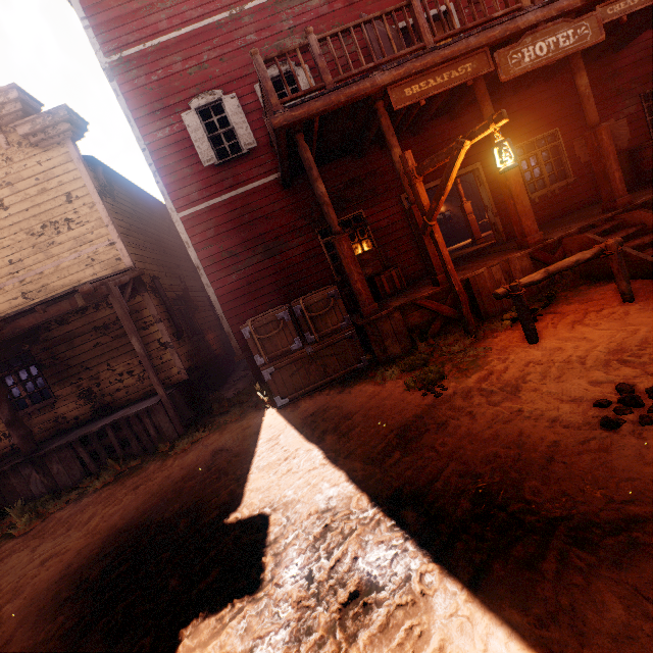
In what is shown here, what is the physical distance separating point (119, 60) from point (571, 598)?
12.0 meters

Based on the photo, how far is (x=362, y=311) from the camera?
21.0 feet

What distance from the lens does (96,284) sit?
21.5ft

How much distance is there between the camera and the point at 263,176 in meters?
8.65

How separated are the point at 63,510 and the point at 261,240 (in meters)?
7.04

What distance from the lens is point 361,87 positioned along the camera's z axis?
5.53m

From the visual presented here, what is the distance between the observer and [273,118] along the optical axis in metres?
5.46

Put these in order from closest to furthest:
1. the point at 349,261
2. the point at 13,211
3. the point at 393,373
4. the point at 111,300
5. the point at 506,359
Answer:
the point at 506,359
the point at 393,373
the point at 349,261
the point at 111,300
the point at 13,211

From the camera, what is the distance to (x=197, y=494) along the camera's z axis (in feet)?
14.5

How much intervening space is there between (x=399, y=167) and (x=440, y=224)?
49.3 feet

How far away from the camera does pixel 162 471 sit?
18.8 feet

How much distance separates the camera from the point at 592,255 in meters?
4.62

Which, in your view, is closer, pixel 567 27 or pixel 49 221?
pixel 567 27

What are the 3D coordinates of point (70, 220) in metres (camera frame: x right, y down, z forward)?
(-6.47, -2.67, 8.27)

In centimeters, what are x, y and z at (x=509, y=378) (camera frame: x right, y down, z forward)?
(224, 63, 399)

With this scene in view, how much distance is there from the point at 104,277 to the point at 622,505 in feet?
28.0

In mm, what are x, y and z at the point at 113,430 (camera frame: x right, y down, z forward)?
(-4579, 2229, 7027)

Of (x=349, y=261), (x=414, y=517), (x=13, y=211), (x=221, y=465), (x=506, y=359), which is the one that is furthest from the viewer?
(x=13, y=211)

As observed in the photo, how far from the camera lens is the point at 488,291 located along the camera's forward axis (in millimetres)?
6445

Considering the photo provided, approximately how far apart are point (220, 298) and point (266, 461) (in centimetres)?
549

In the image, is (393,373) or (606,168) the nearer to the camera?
(393,373)

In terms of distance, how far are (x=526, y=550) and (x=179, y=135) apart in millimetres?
10253

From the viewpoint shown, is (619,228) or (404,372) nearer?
(404,372)
